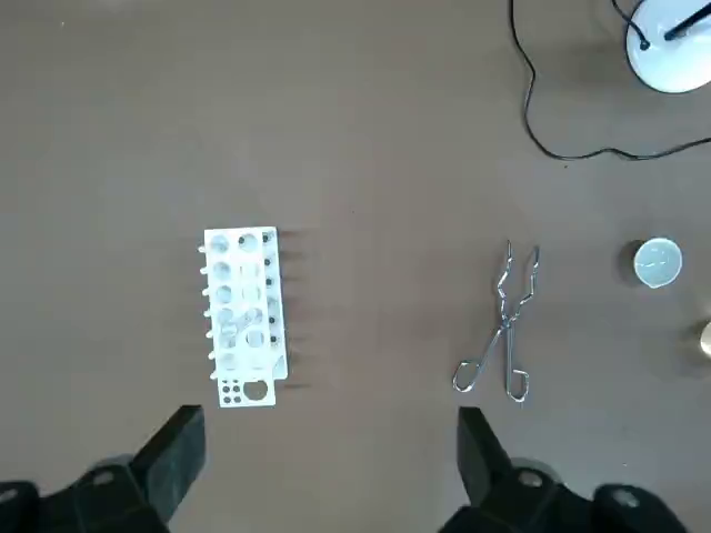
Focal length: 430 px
depth reading for the point at (186, 205) ... 60.0 centimetres
the point at (278, 76) z distance from camera ... 57.8 centimetres
the point at (139, 43) depth value ... 57.5 centimetres
the point at (186, 205) to the point at (227, 335) dist ... 20.3 centimetres
the point at (566, 134) camera range ... 58.6 centimetres
more distant of the point at (468, 401) / the point at (227, 335) ... the point at (468, 401)
distance from camera to the point at (157, 360) ... 62.8 centimetres
distance between the point at (278, 76) and the point at (157, 360) ... 43.8 centimetres
